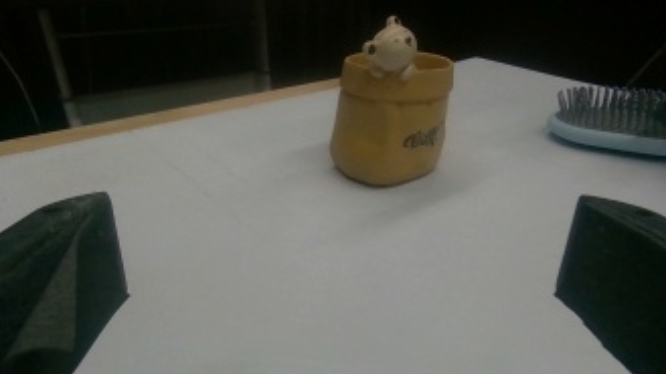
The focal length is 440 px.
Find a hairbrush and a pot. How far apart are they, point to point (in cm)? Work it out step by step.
Hairbrush: pixel (634, 124), depth ~ 36.4 cm
Pot: pixel (389, 118), depth ~ 28.4 cm
Difference across the image ~ 21.8 cm
Depth difference = 36.4 - 28.4 = 8.0 cm
Total distance = sqrt(difference across the image**2 + depth difference**2) = sqrt(21.8**2 + 8.0**2) = 23.2 cm
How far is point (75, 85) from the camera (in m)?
1.506
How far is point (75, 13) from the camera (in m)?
1.416
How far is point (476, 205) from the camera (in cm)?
29.2
